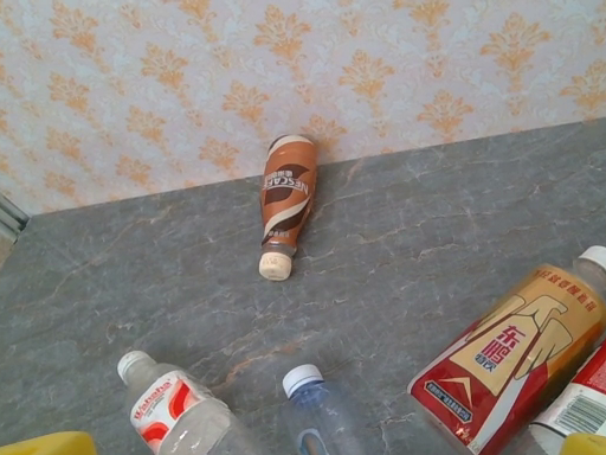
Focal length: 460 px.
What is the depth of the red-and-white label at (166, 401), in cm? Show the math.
Real size ≈ 5.6 cm
Endpoints: (140, 434), (187, 378)
Size in pixels = sqrt((187 - 140)^2 + (434 - 378)^2) = 73 px
Distance = focal length * real size / size in pixels = 460 * 5.6 / 73 = 35.3 cm
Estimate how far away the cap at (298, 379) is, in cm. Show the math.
Real size ≈ 3.0 cm
Endpoints: (283, 387), (317, 370)
Size in pixels = sqrt((317 - 283)^2 + (387 - 370)^2) = 38 px
Distance = focal length * real size / size in pixels = 460 * 3.0 / 38 = 36.3 cm
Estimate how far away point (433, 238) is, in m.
0.454
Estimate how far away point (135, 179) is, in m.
0.661
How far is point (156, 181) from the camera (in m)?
0.658
